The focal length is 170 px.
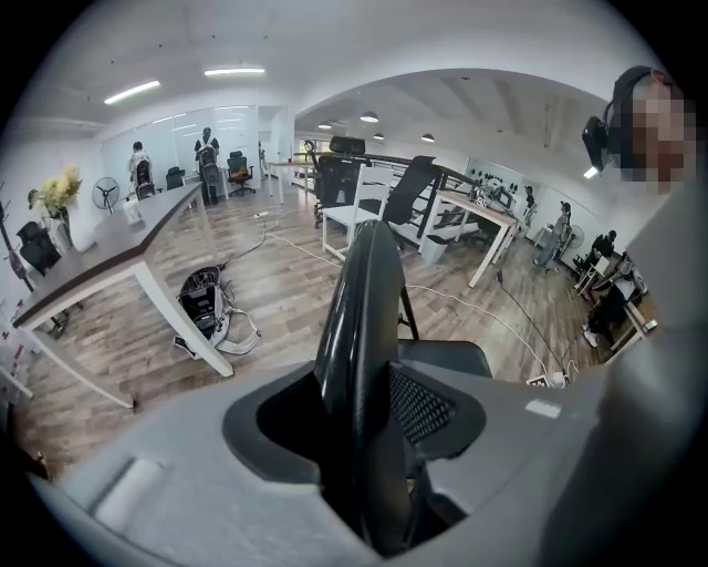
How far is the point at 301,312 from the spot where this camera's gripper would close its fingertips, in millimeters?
1062

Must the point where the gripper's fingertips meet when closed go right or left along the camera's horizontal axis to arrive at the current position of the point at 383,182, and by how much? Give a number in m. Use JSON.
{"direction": "right", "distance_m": 0.246}

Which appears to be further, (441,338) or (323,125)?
(323,125)

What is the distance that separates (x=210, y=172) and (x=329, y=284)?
3885 millimetres

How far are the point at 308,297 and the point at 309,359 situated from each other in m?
0.48

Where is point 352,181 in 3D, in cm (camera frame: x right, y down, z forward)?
(1.1, -105.5, 164.8)

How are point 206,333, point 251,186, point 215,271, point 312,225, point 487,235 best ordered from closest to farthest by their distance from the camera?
1. point 206,333
2. point 215,271
3. point 312,225
4. point 487,235
5. point 251,186

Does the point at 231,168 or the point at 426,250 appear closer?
the point at 426,250

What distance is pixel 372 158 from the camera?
2283 mm

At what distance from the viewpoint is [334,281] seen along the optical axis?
4.559ft

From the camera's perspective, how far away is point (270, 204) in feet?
9.85

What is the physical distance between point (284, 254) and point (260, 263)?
0.864ft

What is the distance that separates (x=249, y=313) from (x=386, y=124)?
7347 mm

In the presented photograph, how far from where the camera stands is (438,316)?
120.1 centimetres

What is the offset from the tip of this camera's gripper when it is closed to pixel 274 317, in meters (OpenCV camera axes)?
(-0.516, 0.201, 0.930)

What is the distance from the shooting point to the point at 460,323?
1.15m

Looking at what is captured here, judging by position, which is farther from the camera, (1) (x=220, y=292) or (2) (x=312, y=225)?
(2) (x=312, y=225)

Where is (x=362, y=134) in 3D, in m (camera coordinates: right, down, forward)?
(0.420, -5.545, 5.223)

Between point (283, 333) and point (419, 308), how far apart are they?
100.1cm

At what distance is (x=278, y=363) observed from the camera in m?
0.81

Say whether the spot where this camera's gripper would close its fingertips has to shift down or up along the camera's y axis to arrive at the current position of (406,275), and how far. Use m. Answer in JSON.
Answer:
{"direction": "up", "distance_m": 0.091}

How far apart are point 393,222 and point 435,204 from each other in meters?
0.52

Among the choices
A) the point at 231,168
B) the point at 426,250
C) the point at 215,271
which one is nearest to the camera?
the point at 215,271

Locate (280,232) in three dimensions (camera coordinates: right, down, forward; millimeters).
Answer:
(-918, -610, 2029)

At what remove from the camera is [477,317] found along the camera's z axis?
1220 millimetres

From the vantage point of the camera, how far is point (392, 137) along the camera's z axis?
16.949 feet

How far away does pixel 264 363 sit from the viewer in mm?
794
